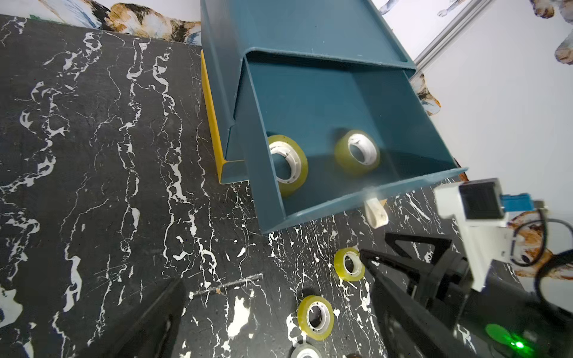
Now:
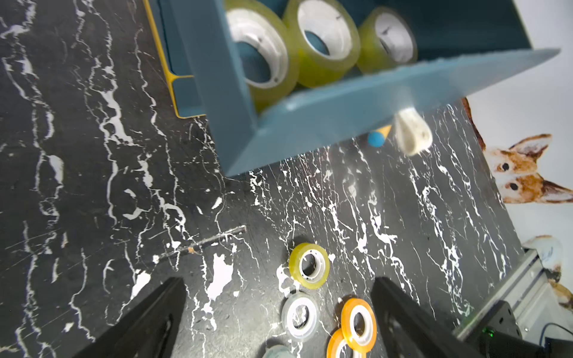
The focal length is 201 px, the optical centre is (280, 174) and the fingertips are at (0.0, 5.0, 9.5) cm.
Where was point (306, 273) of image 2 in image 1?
[312, 324]
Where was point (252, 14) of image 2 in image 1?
[283, 143]
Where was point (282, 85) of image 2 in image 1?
[297, 180]
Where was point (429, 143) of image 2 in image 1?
[386, 221]
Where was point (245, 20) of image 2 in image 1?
[280, 145]
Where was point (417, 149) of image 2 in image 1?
[378, 225]
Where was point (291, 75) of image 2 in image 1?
[303, 174]
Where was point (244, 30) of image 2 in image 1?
[278, 149]
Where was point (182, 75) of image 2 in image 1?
[231, 160]
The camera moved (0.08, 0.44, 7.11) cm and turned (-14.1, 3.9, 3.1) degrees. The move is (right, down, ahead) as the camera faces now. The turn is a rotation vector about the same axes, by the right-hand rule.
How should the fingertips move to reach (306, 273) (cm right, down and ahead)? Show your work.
Same point in image 1: (312, 324)
Lens distortion: small, but non-square pixels can throw off triangulation
Estimated depth ≈ 25.6 cm
Right of the camera ≈ 3.3 cm
Down from the camera ≈ 11.8 cm
Offset = (right, down, depth) - fingertips = (3.3, 11.8, 25.6) - (0.0, 5.0, 9.5) = (3.3, 6.8, 16.1) cm
Would the fingertips close on that exact spot? no
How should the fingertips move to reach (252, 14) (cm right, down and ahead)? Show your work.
Same point in image 1: (283, 143)
Lens distortion: small, but non-square pixels can throw off triangulation
Estimated depth ≈ 9.7 cm
Right of the camera ≈ -1.4 cm
Down from the camera ≈ -7.3 cm
Offset = (right, down, depth) - fingertips = (-1.4, -7.3, 9.7) - (0.0, 5.0, 9.5) = (-1.4, -12.3, 0.2) cm
Would the fingertips close on that exact spot? no
